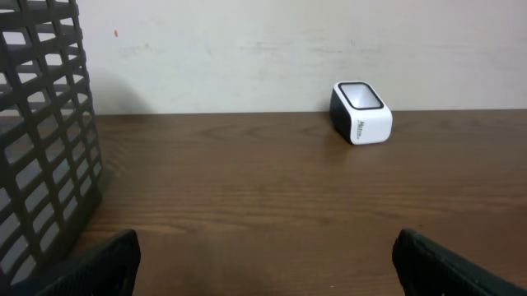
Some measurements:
Q: Report the distance the grey basket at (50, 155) lies ahead of the fingertips along the gripper's heading. (Unit: centimeters) No need to be exact.
A: ~14cm
Q: Is the grey basket on the gripper's right or left side?
A: Left
